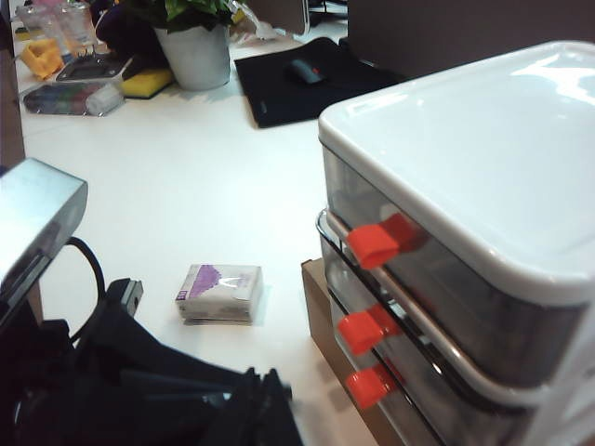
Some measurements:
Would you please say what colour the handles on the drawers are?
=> The drawer handles are red-orange.
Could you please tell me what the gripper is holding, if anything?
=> Nothing, as far as can be seen
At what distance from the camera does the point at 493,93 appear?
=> Its depth is about 19 centimetres.
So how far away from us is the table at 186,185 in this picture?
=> Somewhere near 63 centimetres.
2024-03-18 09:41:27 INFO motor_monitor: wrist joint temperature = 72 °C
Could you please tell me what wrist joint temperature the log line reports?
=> The log line reports a wrist joint temperature of 72 °C.
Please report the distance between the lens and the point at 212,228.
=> It's about 54 centimetres away.
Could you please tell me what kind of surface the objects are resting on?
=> The objects are resting on a white tabletop.
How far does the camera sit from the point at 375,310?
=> It's about 20 centimetres away.
